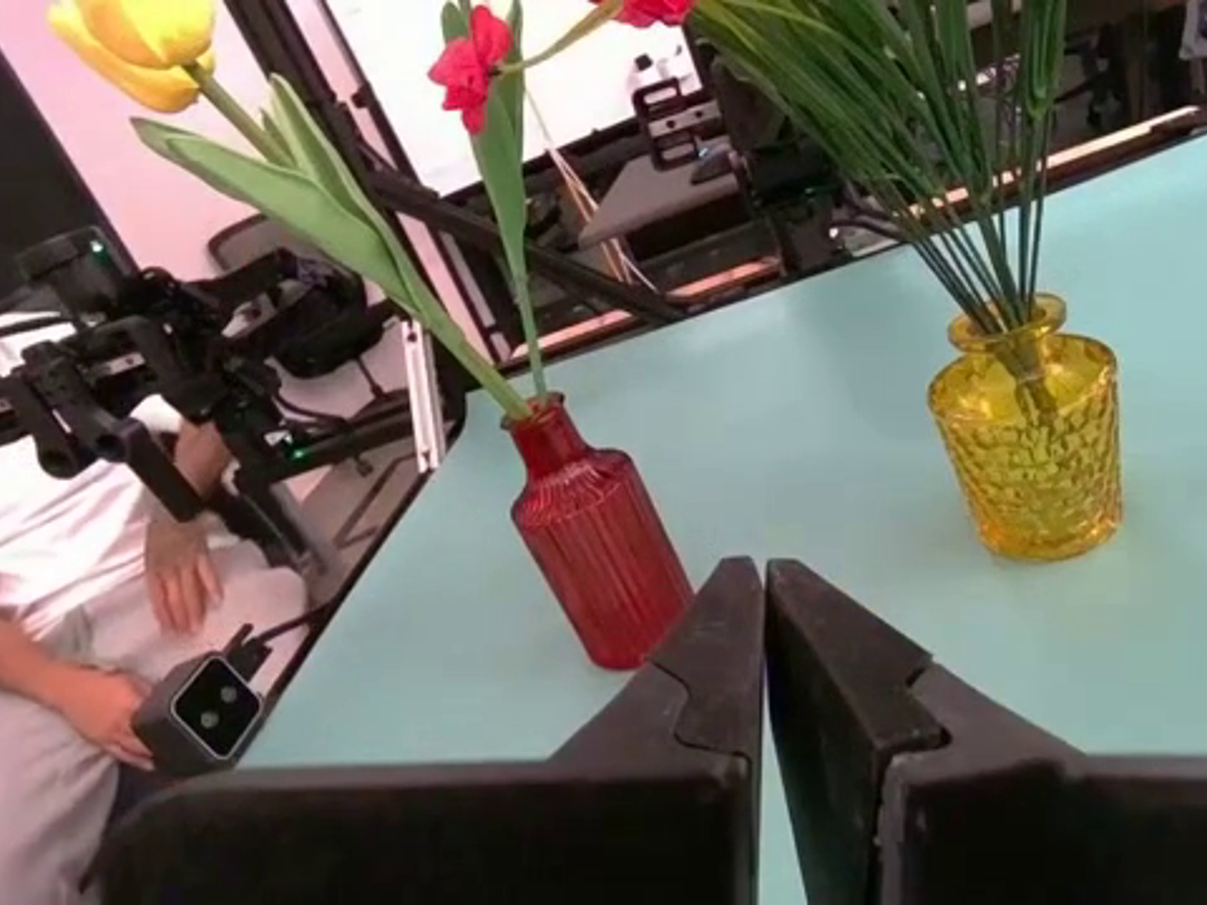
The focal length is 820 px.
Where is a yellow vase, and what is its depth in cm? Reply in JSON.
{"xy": [1027, 393], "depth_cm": 30.5}
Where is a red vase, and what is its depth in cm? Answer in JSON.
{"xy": [587, 516], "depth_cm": 34.4}
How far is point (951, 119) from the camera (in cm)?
26.0
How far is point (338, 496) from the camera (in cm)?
72.9
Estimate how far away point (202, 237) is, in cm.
291.8
